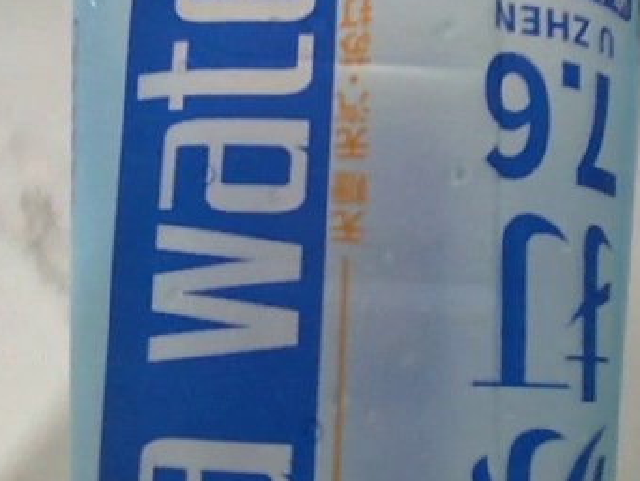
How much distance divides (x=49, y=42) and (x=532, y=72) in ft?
0.500

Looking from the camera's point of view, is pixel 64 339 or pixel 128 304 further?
pixel 64 339

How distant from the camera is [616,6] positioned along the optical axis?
6.1 cm

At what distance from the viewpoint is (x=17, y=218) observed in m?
0.168

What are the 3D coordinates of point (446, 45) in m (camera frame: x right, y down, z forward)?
(0.009, -0.014, 0.055)

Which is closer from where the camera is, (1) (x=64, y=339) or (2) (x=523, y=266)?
(2) (x=523, y=266)

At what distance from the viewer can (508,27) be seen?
0.056m

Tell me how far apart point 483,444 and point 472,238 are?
0.59 inches

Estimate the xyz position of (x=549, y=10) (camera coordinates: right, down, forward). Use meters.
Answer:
(0.018, -0.018, 0.058)

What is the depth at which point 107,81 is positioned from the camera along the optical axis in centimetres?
5.9

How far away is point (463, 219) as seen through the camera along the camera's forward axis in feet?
0.177

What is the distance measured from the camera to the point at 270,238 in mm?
54

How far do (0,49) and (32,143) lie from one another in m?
0.025

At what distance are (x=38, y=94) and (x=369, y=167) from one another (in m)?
0.144

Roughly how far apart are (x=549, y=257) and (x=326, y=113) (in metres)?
0.020

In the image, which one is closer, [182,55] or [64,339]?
[182,55]

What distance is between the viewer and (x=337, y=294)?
0.172 ft

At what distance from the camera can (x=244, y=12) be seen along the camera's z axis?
57 millimetres

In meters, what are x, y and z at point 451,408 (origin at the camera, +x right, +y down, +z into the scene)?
(0.009, 0.012, 0.052)

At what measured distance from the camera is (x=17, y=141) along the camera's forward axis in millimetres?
173
